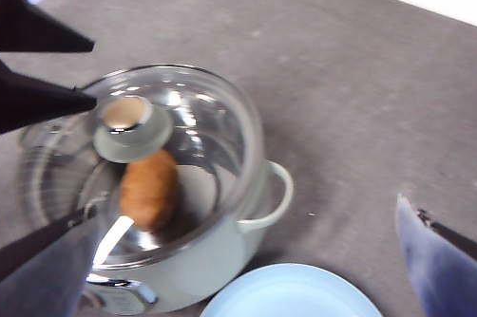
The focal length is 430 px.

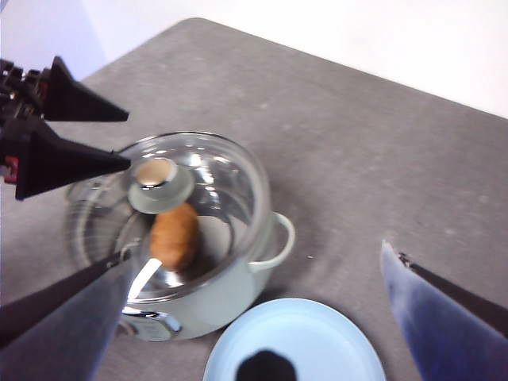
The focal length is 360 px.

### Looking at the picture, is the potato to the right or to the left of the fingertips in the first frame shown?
left

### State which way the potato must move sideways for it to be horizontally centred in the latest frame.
right

